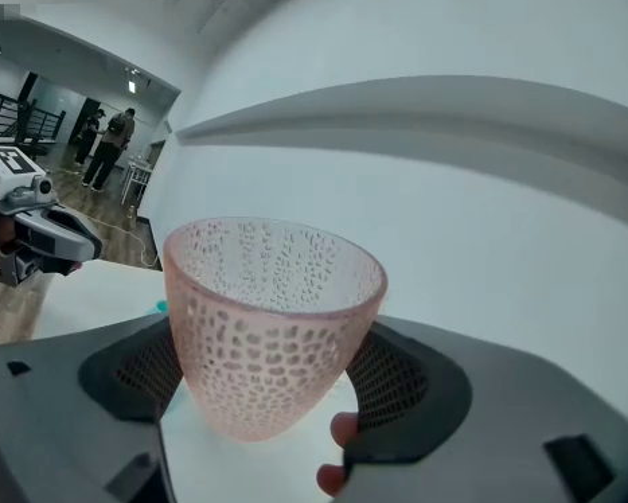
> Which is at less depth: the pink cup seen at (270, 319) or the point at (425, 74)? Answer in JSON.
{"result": "pink cup seen at (270, 319)"}
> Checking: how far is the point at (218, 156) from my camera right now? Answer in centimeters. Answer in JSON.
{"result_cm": 129.4}
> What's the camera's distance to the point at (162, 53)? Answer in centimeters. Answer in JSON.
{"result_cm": 138.0}
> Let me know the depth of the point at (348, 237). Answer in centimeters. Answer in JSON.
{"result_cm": 62.5}
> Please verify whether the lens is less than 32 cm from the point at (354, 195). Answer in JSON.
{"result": false}
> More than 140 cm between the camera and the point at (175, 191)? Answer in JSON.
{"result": true}
